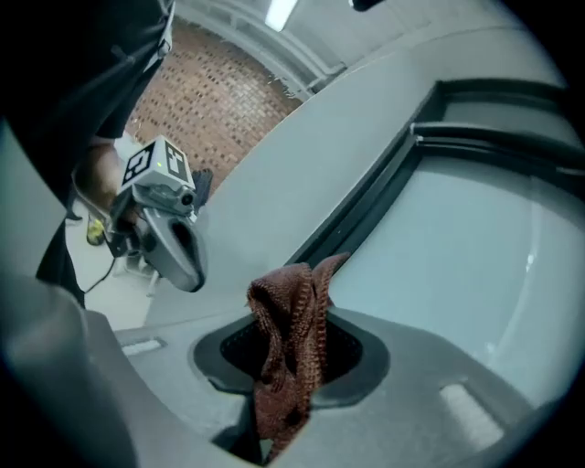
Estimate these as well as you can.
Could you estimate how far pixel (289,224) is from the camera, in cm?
38.7
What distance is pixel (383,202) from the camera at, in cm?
36.2
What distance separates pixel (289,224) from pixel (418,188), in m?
0.421
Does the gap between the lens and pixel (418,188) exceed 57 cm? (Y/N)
N
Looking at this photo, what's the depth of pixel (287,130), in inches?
11.4
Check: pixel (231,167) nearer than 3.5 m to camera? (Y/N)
Y
